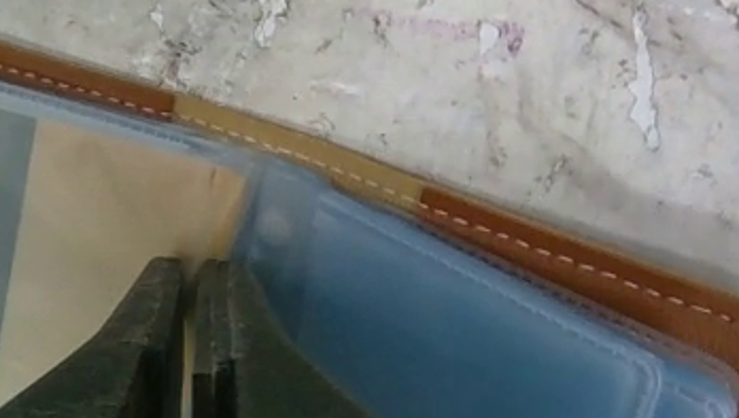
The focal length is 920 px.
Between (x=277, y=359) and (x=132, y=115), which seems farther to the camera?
(x=132, y=115)

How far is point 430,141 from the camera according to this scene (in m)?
0.145

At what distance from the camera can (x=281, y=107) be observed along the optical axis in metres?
0.146

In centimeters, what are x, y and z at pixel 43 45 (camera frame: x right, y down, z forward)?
(-5.5, -2.8, 14.8)

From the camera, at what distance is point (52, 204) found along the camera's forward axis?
14.9cm

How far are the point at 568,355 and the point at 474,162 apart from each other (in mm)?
32

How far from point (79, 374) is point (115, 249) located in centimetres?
5.8

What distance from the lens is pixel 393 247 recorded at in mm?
143

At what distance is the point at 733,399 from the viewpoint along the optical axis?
144mm

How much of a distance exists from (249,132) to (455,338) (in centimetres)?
4.5

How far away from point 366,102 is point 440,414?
5.0cm

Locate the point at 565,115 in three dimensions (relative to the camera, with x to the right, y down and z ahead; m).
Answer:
(0.028, -0.014, 0.141)

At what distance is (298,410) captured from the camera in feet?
0.282

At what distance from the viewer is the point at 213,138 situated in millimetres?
146

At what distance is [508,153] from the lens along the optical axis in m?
0.144

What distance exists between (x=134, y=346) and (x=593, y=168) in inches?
2.98

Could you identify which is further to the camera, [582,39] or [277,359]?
[582,39]

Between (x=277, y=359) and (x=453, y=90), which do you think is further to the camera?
(x=453, y=90)

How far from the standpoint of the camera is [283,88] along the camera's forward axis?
0.476 ft

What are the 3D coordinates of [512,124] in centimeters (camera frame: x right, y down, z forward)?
(2.1, -1.3, 14.3)

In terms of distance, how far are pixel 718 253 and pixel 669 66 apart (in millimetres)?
29
